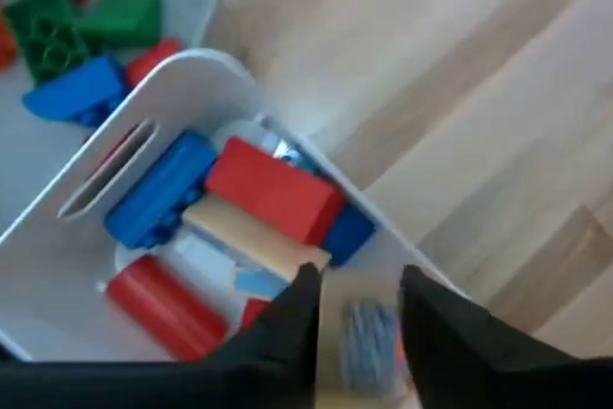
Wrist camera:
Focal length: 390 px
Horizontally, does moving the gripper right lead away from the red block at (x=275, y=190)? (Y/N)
Y
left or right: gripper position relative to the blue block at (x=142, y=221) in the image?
right
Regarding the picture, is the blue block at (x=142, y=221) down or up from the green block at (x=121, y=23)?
down
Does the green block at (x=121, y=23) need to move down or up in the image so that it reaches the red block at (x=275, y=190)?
down
